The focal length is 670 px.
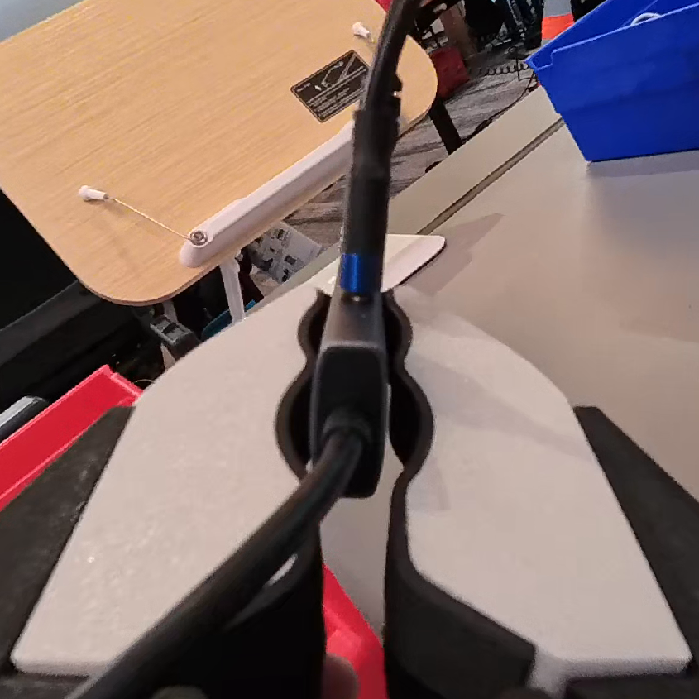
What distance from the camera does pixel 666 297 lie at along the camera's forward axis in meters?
0.356

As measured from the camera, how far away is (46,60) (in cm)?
50.6

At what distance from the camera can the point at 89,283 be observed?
464 mm

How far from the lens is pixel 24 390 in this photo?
5.931 ft

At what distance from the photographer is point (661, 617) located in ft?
0.217

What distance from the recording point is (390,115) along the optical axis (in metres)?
0.097

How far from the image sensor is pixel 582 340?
0.366m

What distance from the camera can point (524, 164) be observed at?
66.7cm

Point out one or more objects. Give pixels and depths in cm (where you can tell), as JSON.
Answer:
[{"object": "black cable", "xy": [346, 378]}, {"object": "tilted wooden stand", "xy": [169, 103], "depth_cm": 51.3}]
